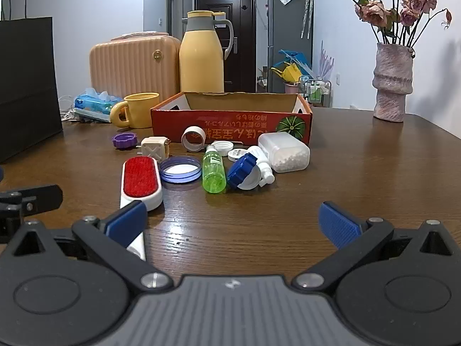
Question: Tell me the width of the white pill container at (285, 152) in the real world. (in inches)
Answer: 2.8

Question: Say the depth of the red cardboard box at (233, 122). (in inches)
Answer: 20.2

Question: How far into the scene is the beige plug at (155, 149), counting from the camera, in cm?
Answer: 44.1

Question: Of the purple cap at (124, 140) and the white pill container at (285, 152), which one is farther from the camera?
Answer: purple cap

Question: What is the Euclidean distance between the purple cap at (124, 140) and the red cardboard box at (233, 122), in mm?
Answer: 226

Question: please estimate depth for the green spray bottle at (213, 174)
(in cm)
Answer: 35.3

